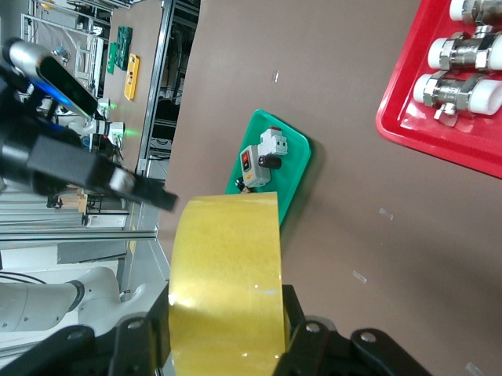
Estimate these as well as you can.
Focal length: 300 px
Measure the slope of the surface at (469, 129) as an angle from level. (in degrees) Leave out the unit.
3
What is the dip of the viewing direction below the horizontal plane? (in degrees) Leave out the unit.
33
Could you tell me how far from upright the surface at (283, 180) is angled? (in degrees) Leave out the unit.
89
